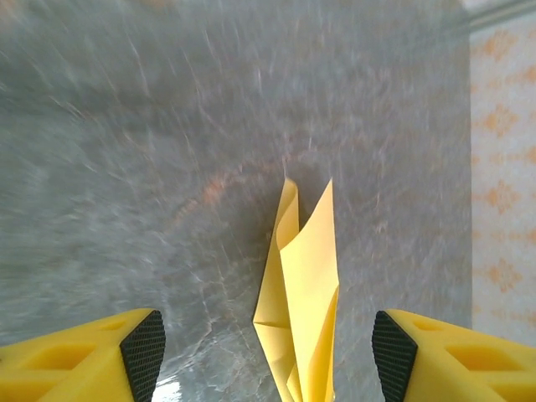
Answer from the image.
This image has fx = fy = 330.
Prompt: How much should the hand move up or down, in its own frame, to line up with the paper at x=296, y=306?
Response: 2.4 inches down

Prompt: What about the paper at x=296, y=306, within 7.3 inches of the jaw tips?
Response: yes

